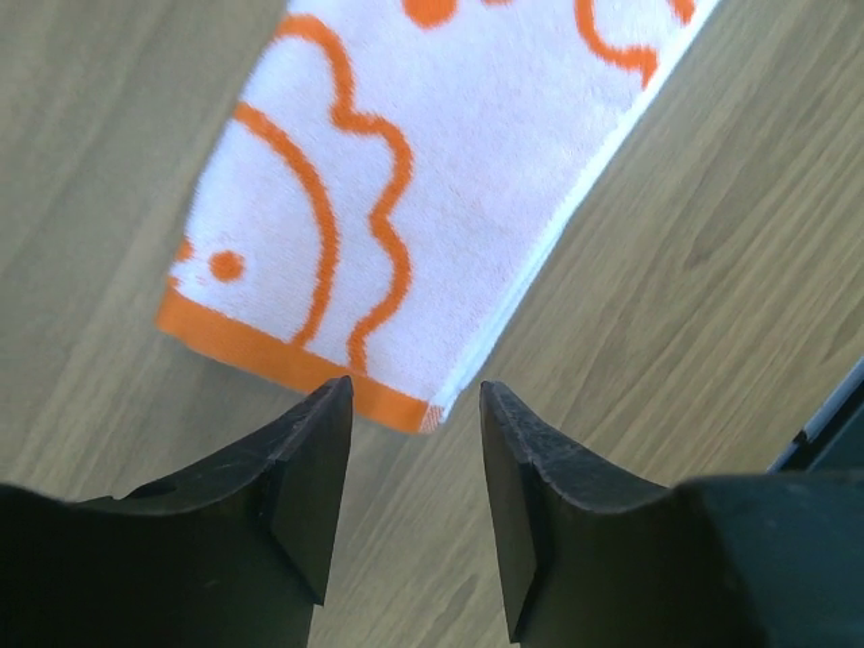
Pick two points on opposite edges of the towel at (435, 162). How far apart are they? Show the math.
True span ≈ 12.2 cm
Endpoints: (263, 51), (556, 240)
Span in pixels = √((556 - 263)² + (240 - 51)²) = 349 px
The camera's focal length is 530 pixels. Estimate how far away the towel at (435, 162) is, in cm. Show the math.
Distance = focal length × true span / span in pixels = 530 × 12.2 / 349 = 18.5 cm
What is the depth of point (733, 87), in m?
0.208
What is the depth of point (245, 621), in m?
0.074
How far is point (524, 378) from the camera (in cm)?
22.8
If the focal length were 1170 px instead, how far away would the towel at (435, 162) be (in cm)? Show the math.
Distance = focal length × true span / span in pixels = 1170 × 12.2 / 349 = 40.9 cm
